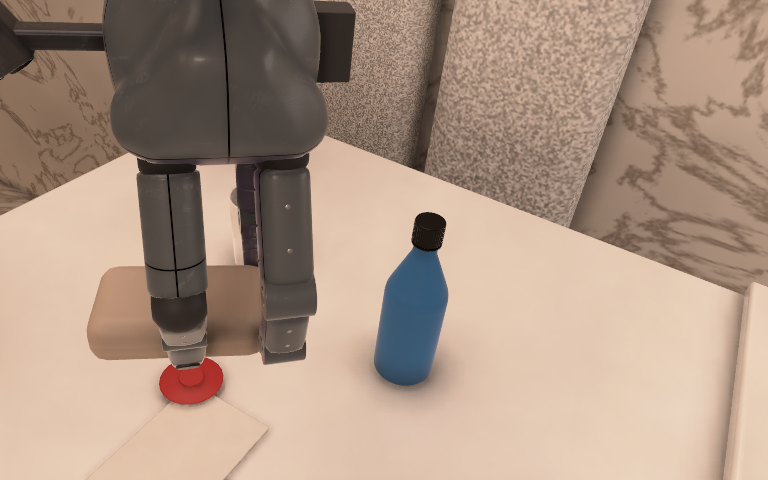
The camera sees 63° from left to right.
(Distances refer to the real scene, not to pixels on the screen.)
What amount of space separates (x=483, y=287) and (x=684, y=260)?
0.601 metres

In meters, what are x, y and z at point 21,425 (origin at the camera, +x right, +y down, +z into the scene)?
(-0.341, 0.175, 0.596)

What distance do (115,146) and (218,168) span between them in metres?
1.120

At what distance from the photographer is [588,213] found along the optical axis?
50.43 inches

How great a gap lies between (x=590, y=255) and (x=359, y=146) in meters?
0.601

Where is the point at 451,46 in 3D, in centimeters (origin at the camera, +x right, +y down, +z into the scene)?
(12.3, -35.3, 115.3)

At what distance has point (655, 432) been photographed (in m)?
0.677

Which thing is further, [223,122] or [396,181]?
[396,181]

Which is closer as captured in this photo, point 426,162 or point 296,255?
point 296,255

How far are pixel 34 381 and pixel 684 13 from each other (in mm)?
1056

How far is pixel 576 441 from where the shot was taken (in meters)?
0.656

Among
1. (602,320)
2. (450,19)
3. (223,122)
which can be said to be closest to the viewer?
(223,122)

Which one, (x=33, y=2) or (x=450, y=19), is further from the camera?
(x=33, y=2)

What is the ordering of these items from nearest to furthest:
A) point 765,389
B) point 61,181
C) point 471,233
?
point 765,389, point 471,233, point 61,181

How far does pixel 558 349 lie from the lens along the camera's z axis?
0.760 metres

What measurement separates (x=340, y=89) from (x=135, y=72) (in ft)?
3.653

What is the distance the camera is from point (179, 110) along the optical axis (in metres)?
0.216

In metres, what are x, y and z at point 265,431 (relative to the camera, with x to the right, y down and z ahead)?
(-0.116, 0.187, 0.618)

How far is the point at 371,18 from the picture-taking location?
119.3 cm

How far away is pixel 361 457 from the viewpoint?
0.611 metres

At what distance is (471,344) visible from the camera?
75.0cm

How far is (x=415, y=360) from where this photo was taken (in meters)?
0.660

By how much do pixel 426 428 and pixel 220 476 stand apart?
0.677 feet
